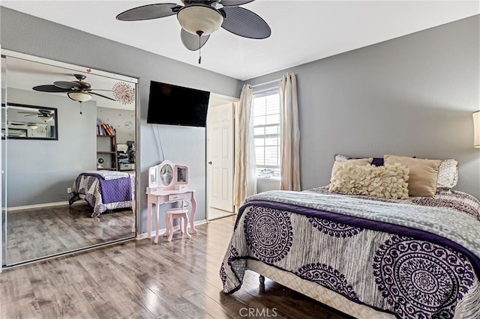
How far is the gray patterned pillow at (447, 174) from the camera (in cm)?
261.1
